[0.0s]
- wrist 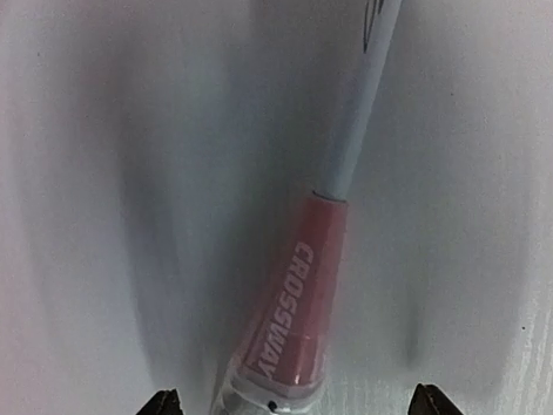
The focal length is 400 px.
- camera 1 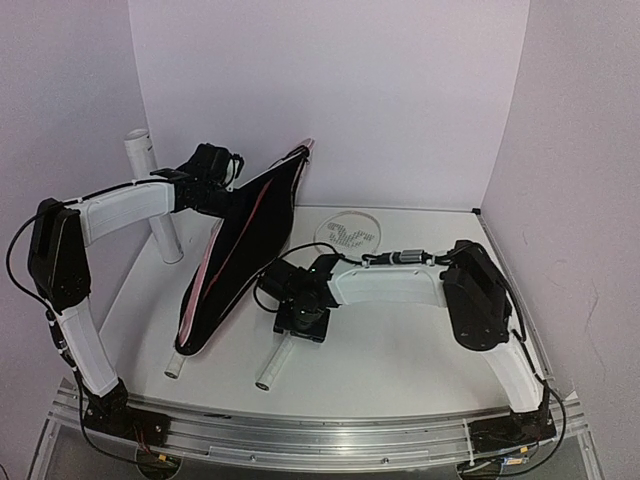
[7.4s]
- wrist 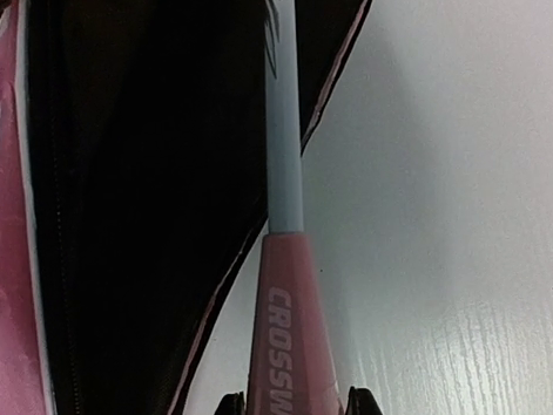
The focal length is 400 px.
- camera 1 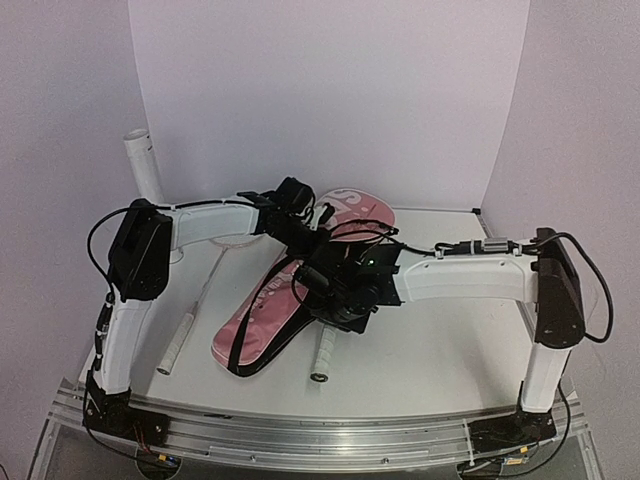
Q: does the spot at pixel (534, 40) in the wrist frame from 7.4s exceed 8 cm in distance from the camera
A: yes
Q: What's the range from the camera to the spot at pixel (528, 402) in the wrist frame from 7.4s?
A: approximately 15.5 cm
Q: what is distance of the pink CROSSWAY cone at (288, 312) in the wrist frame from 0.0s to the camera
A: approximately 9.8 cm
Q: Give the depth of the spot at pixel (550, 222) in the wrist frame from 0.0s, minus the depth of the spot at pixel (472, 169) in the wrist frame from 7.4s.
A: -8.1 cm
